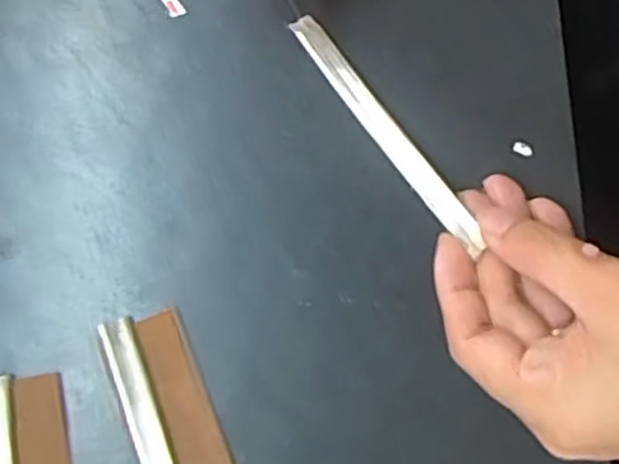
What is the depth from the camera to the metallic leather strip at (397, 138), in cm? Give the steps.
Edges: (296, 20), (482, 252)
Actual span across the view ≈ 11.7 cm
Apparent span = √((482 - 296)² + (252 - 20)²) = 297 px
Focal length ≈ 770 px
Depth = focal length × actual span / apparent span = 770 × 11.7 / 297 = 30.3 cm
